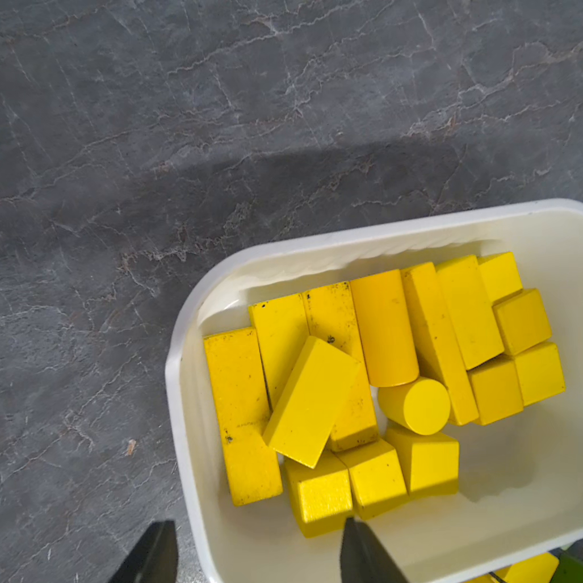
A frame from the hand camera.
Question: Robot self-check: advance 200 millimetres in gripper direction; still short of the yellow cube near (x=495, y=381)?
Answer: no

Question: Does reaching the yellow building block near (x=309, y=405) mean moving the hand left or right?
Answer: right

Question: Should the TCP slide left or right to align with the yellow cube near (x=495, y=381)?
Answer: right

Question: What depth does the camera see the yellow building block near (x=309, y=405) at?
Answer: 202 millimetres

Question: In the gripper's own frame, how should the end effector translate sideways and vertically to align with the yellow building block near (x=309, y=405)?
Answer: right 29 millimetres, down 36 millimetres

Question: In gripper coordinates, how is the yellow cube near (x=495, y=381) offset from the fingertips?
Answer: right 139 millimetres, down 36 millimetres, forward 122 millimetres

